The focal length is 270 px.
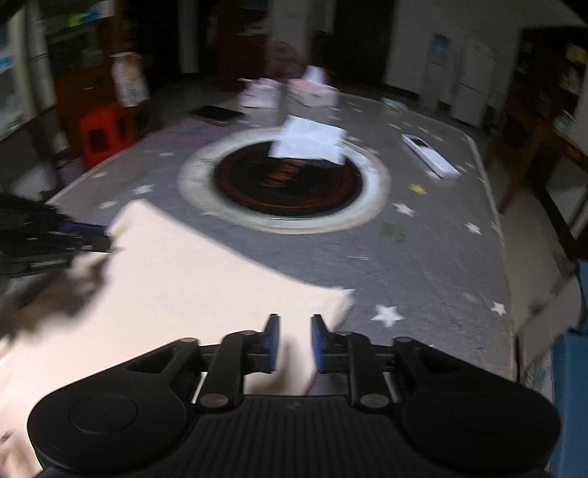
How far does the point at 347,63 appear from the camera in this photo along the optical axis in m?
3.651

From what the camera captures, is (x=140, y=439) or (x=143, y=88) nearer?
(x=140, y=439)

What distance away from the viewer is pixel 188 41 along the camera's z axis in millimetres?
3299

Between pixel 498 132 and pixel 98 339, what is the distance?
110.38 inches

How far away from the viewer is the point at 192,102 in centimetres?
283.6

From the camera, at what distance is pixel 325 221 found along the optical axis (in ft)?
1.050

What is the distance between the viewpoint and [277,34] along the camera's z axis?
3038 mm

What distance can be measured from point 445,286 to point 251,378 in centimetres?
21.5

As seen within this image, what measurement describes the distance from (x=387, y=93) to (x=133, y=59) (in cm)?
374.1

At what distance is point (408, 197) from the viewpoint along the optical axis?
36.9 cm

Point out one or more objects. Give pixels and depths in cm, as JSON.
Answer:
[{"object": "white remote", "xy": [430, 156], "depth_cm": 45.6}, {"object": "red stool", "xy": [107, 132], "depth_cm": 140.6}]

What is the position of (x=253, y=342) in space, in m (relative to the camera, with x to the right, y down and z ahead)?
(-0.016, 0.034, 0.102)

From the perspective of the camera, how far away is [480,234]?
326 millimetres

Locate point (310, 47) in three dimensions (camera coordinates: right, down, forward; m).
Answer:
(0.249, -3.108, 3.230)

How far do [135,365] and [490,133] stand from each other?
4776 millimetres

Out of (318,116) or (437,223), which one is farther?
(318,116)

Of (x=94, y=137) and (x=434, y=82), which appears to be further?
(x=434, y=82)

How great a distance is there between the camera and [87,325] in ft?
0.637
